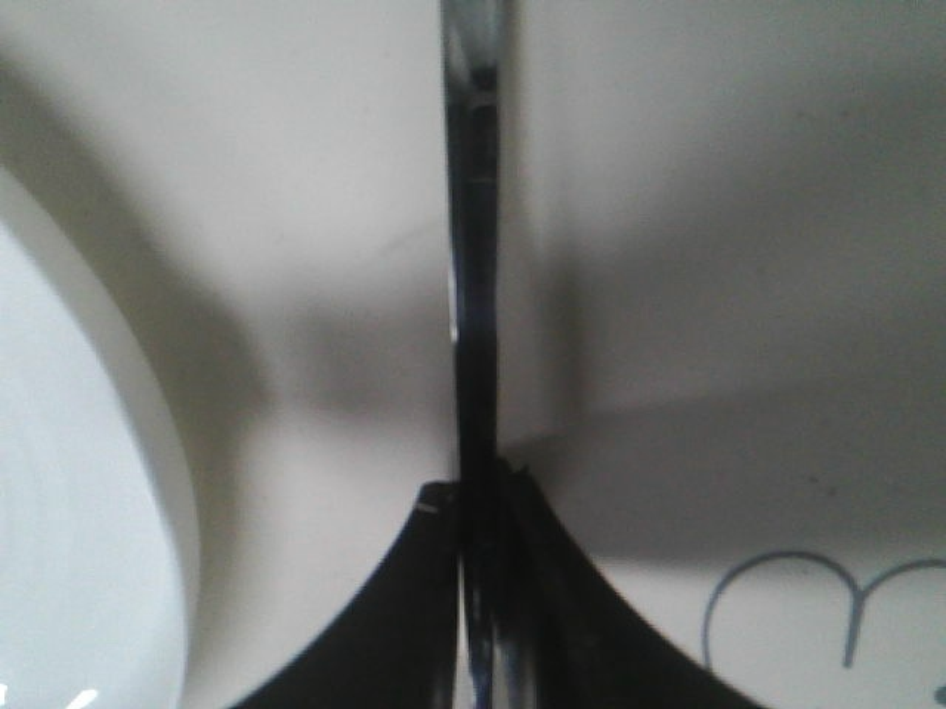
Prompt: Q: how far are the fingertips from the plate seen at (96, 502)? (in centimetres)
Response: 8.1 centimetres

